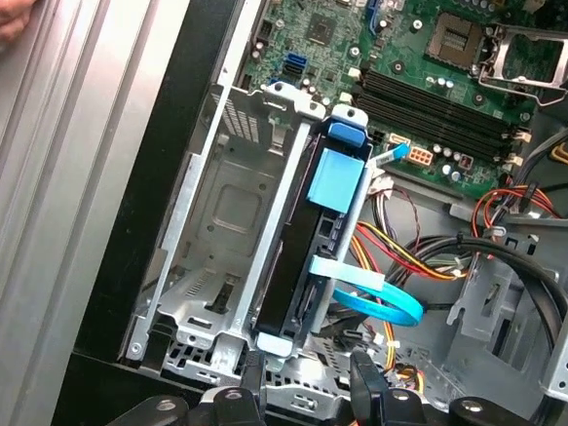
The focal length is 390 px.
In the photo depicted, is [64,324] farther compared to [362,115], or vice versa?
[64,324]

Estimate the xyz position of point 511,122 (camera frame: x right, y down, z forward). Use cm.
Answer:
(19.2, -7.7, 32.2)

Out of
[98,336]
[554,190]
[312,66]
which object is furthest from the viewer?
[554,190]

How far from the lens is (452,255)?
0.334 metres

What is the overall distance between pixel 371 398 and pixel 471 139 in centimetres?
27.4

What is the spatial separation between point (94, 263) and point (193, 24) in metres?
0.249

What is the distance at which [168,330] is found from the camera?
168 millimetres

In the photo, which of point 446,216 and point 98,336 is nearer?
point 98,336

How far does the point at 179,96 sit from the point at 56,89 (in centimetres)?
23.5

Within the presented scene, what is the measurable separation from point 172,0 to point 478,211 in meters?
0.325

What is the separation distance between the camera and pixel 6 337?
33.4 centimetres

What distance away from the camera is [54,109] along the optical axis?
33.2 centimetres

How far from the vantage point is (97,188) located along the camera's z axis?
33.5 cm

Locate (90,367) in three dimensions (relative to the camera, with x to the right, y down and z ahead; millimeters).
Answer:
(-83, 66, 162)

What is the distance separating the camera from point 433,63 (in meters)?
0.327

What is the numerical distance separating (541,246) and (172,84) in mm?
266

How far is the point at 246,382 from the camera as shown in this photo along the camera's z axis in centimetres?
12.3

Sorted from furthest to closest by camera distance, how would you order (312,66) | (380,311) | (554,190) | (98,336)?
1. (554,190)
2. (312,66)
3. (380,311)
4. (98,336)

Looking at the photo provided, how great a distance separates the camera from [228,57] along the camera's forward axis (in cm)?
17.0

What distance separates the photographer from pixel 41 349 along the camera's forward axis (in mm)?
335

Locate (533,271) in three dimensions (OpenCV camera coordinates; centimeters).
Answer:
(16.2, 3.8, 24.6)

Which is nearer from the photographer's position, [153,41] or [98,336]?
[98,336]

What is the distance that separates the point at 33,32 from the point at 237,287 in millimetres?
279
